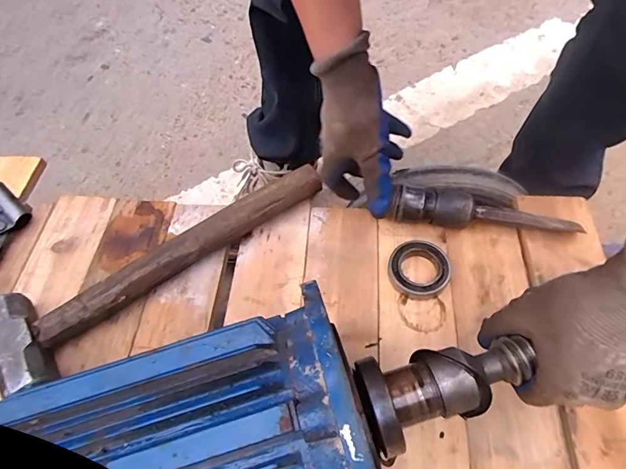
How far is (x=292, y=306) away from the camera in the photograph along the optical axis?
1.459ft

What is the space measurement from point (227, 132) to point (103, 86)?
0.371m

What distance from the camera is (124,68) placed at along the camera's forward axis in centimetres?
107.2

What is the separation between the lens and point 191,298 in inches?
18.15

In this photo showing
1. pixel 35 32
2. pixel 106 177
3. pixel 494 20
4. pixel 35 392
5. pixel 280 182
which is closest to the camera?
pixel 35 392

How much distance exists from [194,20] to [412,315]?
1.046 m

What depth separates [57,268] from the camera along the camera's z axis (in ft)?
1.636

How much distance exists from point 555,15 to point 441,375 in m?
1.149

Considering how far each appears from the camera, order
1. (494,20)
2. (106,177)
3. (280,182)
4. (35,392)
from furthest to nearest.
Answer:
(494,20) > (106,177) > (280,182) > (35,392)

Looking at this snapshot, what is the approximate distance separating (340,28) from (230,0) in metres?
0.968

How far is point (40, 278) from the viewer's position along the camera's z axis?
1.619 ft

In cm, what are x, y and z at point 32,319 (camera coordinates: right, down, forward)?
(-29.7, 9.0, 43.9)

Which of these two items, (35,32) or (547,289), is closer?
(547,289)

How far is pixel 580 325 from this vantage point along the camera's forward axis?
0.829 ft

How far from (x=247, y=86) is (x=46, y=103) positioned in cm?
50.6

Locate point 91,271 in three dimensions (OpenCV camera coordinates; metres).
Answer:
(-0.260, 0.044, 0.486)

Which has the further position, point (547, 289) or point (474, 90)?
point (474, 90)

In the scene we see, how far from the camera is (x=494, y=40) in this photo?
1.026 m

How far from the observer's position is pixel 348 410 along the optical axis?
203 millimetres

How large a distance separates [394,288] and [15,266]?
0.451m

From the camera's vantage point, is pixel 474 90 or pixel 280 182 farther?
pixel 474 90

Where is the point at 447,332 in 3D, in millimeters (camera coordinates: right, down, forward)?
(138, 101, 413)

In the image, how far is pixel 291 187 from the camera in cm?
48.9
